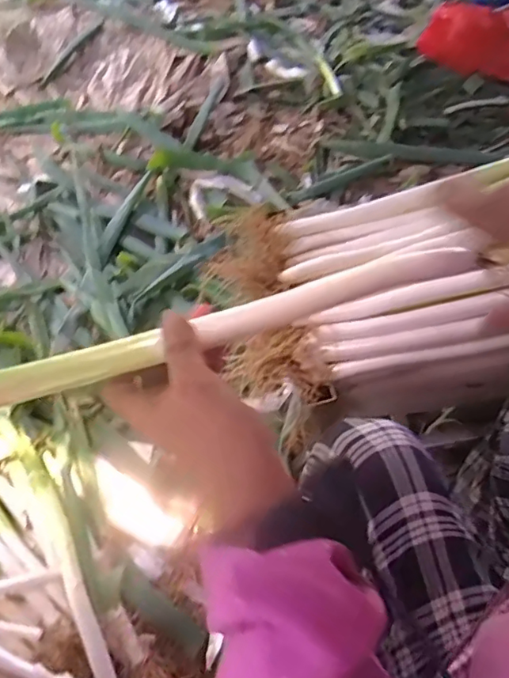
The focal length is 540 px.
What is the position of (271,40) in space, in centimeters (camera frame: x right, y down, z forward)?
(4.8, -86.0, 153.3)

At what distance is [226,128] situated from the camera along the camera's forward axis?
131.5cm

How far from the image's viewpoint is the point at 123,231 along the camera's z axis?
1131 millimetres

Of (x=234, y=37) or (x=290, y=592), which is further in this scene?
(x=234, y=37)

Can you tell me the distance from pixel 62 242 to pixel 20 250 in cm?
8.6

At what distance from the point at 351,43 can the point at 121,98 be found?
2.078 feet

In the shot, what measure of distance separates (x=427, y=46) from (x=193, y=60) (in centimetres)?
61.5

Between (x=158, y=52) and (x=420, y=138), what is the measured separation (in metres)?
0.731

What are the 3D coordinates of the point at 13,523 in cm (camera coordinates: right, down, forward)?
(-33.0, 25.3, 74.7)

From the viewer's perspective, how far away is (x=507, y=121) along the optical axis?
1298 mm

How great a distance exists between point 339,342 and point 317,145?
796 mm

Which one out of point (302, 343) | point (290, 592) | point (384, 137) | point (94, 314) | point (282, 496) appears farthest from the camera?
point (384, 137)

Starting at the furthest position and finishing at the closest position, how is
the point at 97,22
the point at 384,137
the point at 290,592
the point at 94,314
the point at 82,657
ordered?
the point at 97,22 > the point at 384,137 > the point at 94,314 > the point at 82,657 > the point at 290,592

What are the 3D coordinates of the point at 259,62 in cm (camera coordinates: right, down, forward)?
(1.3, -75.3, 145.2)

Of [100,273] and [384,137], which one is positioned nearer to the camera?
[100,273]

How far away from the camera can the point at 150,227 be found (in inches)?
43.81

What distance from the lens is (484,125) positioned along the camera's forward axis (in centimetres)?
128.8

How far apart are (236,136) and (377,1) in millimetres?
713

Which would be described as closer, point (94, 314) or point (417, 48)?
point (94, 314)

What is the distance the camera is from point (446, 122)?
128.5 centimetres

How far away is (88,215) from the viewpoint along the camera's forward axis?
111.4 centimetres

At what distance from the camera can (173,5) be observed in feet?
5.149

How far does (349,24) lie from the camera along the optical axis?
1.487 meters
